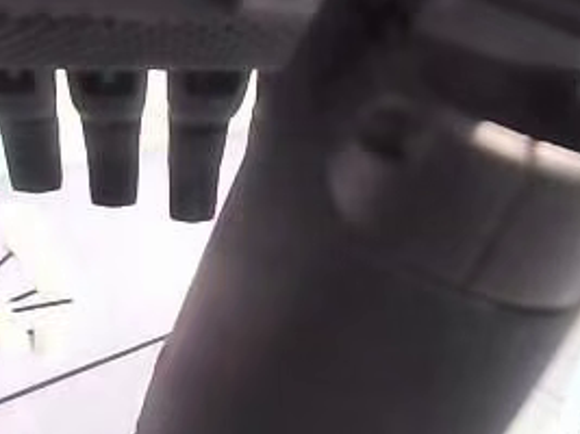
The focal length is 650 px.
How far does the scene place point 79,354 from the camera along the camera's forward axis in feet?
1.726

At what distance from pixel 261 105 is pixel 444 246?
0.82 inches

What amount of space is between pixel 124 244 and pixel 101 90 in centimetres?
43.0

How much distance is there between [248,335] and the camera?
0.063 meters

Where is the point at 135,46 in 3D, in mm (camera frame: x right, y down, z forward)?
(-19, -21, 79)

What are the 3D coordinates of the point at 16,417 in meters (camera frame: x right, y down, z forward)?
(-0.217, 0.160, 0.480)

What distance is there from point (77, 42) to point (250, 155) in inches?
1.19

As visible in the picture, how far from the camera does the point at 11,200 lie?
44.6 cm

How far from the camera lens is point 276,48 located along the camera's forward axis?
0.254 feet

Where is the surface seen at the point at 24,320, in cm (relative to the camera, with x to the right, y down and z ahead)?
(-20.4, 7.9, 47.3)

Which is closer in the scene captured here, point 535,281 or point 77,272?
point 535,281

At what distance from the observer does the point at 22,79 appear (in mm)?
108

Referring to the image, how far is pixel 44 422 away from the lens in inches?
19.86

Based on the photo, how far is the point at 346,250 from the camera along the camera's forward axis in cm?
5.9

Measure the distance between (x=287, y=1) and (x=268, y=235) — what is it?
0.023 m

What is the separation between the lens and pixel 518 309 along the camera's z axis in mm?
59

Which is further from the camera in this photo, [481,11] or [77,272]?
[77,272]

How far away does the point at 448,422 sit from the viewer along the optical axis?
6.3 centimetres

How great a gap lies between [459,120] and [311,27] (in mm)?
16
